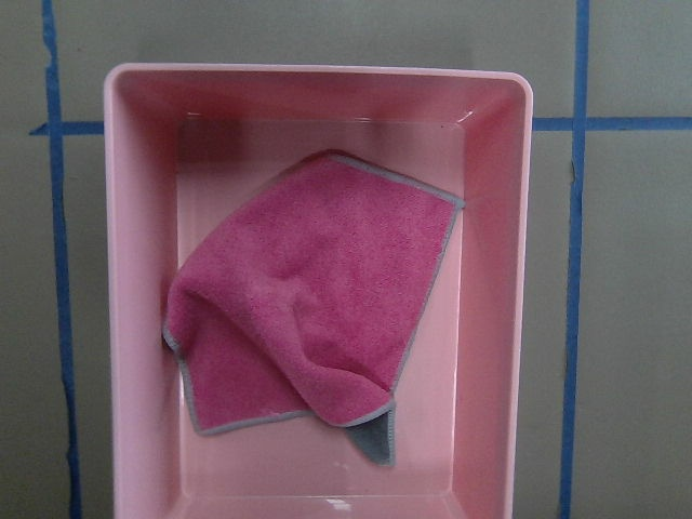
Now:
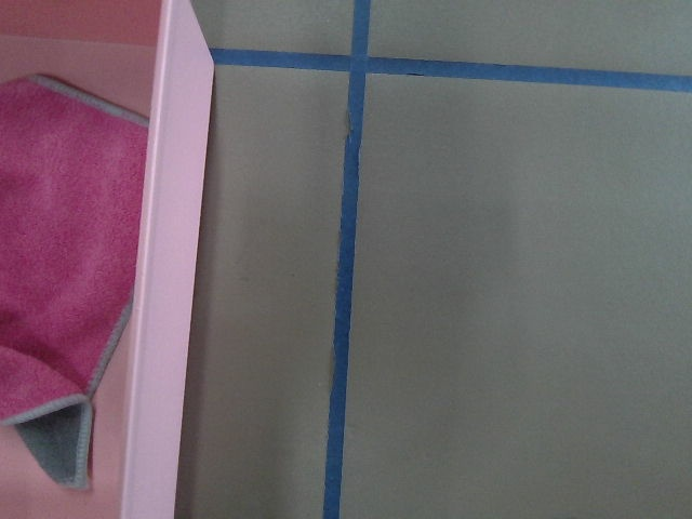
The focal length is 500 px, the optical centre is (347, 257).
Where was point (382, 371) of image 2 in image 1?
[604, 358]
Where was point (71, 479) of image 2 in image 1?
[388, 460]
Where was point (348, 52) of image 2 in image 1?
[571, 114]
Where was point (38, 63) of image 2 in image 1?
[329, 142]
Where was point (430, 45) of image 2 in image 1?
[634, 106]
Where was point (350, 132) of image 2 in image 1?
[576, 180]
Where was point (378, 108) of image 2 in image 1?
[596, 159]
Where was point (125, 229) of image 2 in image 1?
[412, 271]
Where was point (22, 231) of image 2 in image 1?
[332, 279]
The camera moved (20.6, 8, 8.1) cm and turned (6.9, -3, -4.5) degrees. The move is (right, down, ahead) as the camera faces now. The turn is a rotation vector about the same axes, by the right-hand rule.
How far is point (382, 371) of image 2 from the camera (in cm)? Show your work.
Same point in image 1: (604, 358)
Lens distortion: small
With the camera's turn undone = (604, 358) rotated by (-6.9, 3, 4.5) degrees = (636, 449)
Shift in x = 636 - 382 = 254 px
Pixels from centre = 636 - 347 = 289 px
Depth = (focal length * move right - pixels from centre * move ahead) / shift = (500 * 20.6 - 289 * 8.1) / 254 = (10300 - 2340.9) / 254 = 7959.1 / 254 = 31.3 cm
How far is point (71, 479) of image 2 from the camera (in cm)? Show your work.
Same point in image 1: (388, 460)
Lens distortion: small
With the camera's turn undone = (388, 460) rotated by (-6.9, 3, 4.5) degrees = (398, 539)
Shift in x = 398 - 71 = 327 px
Pixels from centre = 398 - 347 = 51 px
Depth = (focal length * move right - pixels from centre * move ahead) / shift = (500 * 20.6 - 51 * 8.1) / 327 = (10300 - 413.1) / 327 = 9886.9 / 327 = 30.2 cm
